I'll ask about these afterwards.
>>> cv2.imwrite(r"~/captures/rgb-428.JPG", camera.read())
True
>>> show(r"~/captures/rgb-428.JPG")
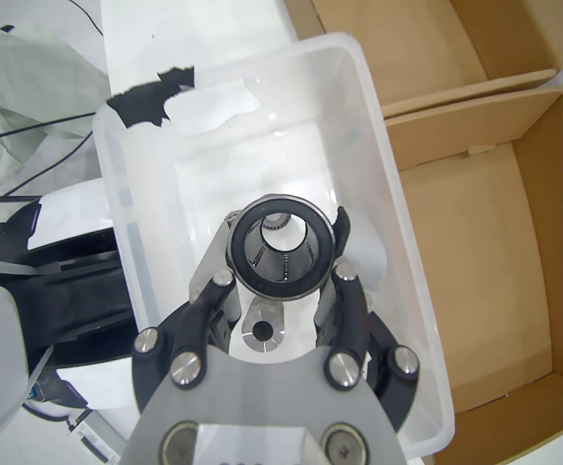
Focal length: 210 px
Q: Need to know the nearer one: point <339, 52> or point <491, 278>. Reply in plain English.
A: Point <339, 52>, by the look of it.
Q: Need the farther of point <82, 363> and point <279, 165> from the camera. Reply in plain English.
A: Point <82, 363> is further.
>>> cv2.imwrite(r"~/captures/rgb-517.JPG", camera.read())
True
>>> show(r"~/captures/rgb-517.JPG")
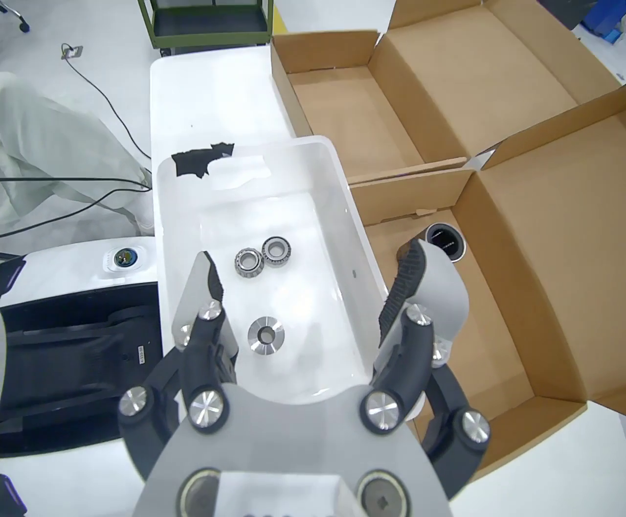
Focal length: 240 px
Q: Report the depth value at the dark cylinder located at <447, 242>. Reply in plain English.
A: Approximately 27.9 cm.
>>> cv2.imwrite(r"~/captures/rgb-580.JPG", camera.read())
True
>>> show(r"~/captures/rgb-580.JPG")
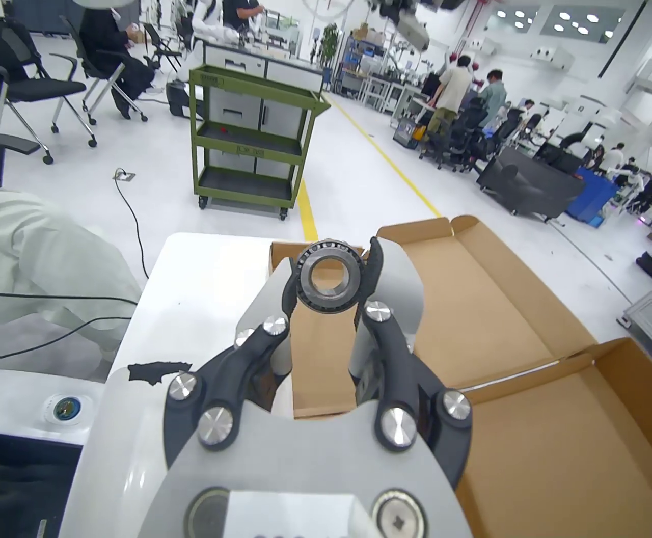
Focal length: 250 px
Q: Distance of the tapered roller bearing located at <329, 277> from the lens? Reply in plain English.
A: Looks like 54.1 cm.
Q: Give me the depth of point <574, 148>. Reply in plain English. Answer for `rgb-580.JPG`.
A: Depth: 242.6 cm.
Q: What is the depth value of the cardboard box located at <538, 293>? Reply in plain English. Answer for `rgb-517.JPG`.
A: About 26.0 cm.
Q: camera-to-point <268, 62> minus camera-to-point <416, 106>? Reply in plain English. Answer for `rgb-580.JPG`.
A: Looks like -235.3 cm.
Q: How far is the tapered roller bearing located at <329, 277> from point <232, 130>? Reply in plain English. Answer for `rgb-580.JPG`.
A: 136.9 cm
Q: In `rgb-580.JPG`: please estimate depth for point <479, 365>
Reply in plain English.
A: It's 35.3 cm away.
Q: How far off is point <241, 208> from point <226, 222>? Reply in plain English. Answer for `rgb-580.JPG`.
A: Approximately 19.2 cm.
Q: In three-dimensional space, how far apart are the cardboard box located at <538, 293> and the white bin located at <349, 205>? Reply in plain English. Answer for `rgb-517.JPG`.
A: 25.3 cm or so.
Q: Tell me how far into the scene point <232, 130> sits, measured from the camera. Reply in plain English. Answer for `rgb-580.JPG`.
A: The depth is 147.2 cm.
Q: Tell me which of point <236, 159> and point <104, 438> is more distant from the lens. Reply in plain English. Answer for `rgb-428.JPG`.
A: Point <104, 438>.
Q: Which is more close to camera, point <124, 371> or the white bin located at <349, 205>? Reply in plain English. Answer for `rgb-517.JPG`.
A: The white bin located at <349, 205> is the nearer one.
